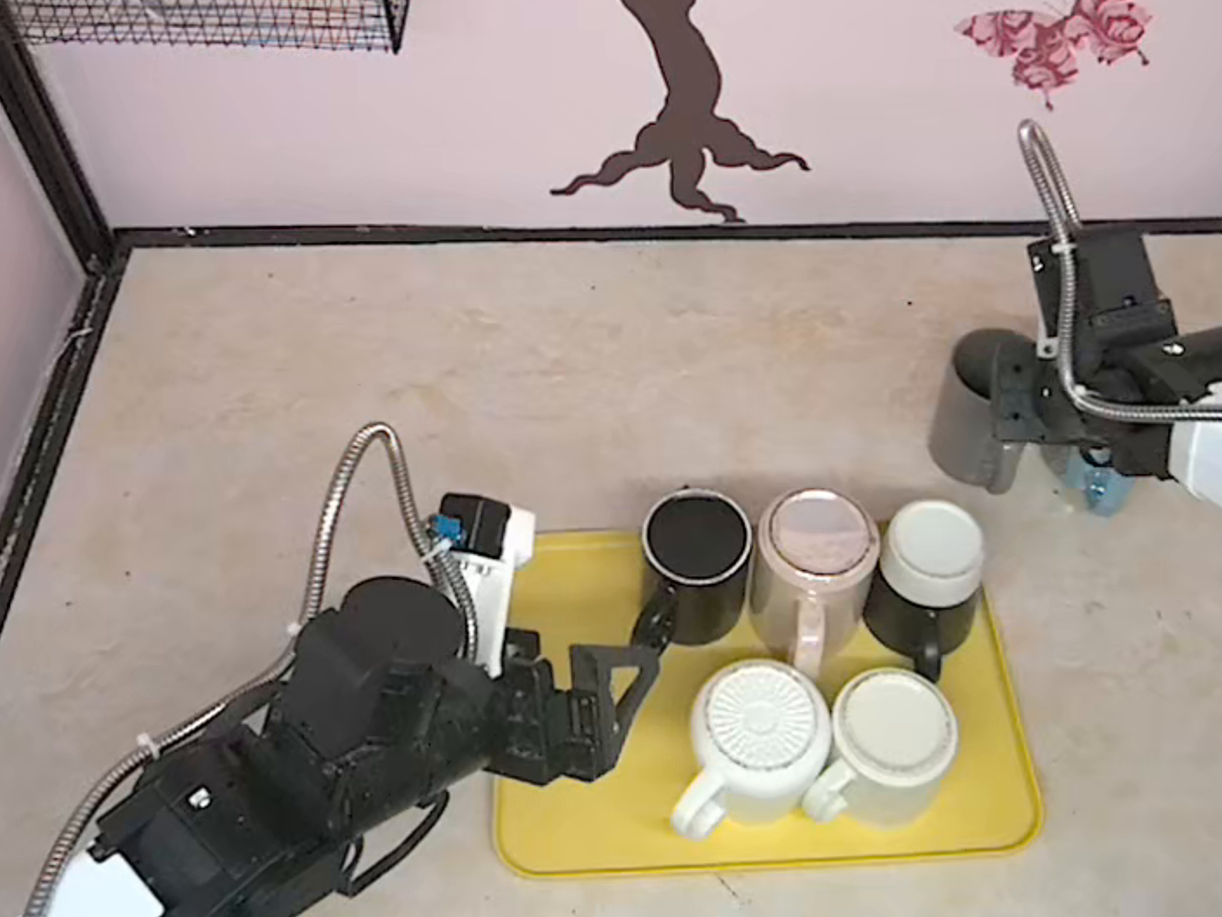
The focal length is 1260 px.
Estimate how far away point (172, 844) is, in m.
0.522
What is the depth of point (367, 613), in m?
0.560
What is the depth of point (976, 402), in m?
0.969
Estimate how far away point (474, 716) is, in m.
0.634
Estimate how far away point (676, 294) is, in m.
1.193
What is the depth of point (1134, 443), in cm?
65.3
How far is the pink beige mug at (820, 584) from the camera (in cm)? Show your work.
Physical size ≈ 13.8 cm
Edges: (820, 485), (820, 683)
Size in pixels = 683 − 485 = 198 px
Distance from the camera = focal length × physical size / size in pixels = 1260 × 13.8 / 198 = 87.8 cm
